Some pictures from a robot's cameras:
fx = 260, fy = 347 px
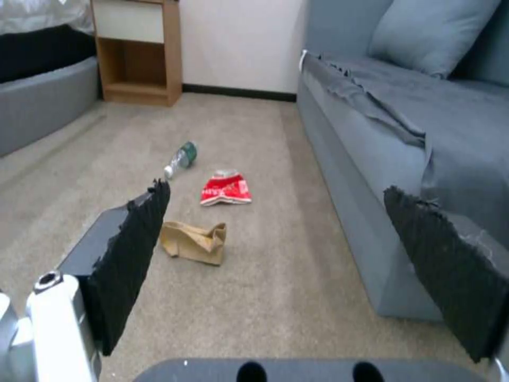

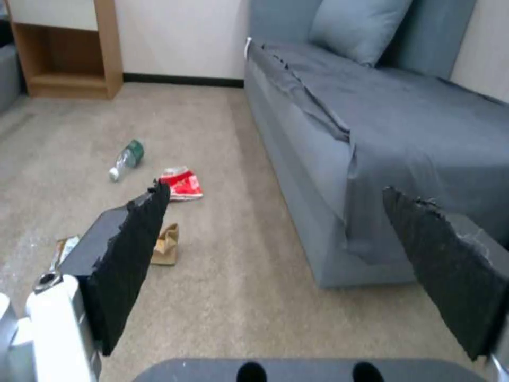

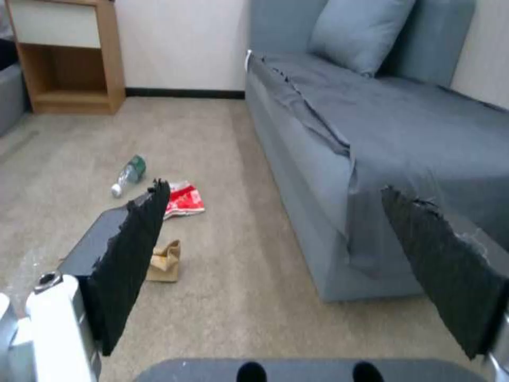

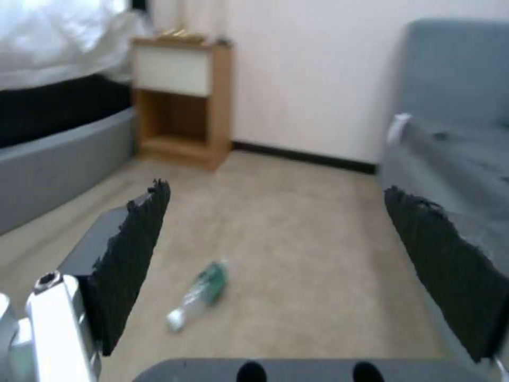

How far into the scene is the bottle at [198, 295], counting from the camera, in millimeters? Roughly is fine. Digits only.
594
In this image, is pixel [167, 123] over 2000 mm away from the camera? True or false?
False.
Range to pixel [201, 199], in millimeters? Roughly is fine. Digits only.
1034
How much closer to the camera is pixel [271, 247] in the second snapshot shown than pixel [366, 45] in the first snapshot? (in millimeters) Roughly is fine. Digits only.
796
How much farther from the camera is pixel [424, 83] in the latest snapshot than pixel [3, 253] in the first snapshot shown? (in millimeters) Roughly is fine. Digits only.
463
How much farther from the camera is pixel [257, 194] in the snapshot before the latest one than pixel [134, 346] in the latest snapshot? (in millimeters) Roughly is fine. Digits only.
475
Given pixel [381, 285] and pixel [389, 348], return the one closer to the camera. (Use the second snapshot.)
pixel [389, 348]
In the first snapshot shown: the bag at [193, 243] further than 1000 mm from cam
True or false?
False.
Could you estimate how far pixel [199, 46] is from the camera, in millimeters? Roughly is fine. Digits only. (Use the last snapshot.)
1084
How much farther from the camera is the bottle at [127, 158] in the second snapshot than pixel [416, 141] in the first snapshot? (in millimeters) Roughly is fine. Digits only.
478
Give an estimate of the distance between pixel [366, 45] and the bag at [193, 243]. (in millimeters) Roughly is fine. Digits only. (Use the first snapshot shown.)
1444
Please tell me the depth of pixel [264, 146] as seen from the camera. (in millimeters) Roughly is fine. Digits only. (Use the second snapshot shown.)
1233
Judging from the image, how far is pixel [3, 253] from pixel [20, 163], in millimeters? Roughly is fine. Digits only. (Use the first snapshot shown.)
428
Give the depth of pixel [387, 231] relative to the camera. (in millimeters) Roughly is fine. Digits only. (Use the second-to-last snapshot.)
515
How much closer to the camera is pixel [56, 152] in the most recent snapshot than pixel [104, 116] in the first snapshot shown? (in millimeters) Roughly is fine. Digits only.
494
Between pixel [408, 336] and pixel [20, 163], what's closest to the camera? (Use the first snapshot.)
pixel [408, 336]
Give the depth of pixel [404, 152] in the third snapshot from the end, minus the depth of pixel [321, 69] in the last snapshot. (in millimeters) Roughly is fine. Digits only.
-809
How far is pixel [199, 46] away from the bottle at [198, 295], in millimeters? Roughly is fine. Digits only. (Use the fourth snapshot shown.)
809
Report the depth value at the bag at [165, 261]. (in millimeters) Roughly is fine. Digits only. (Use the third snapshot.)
646
